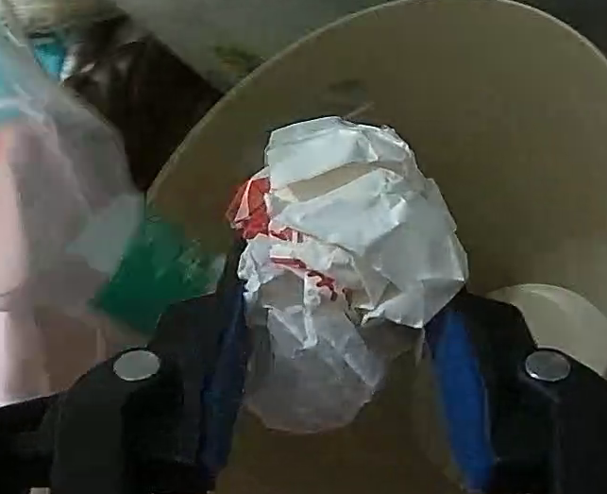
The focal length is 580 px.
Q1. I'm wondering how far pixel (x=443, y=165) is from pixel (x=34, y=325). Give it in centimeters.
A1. 21.5

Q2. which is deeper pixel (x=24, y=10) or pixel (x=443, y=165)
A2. pixel (x=24, y=10)

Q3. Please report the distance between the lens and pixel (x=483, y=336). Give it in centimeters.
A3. 9.1

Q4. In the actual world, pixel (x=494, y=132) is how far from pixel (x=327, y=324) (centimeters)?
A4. 16.2

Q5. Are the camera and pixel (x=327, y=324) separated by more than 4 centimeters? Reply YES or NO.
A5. YES

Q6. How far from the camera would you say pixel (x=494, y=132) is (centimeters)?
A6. 23.3

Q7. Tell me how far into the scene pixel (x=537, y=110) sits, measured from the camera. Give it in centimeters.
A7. 20.1

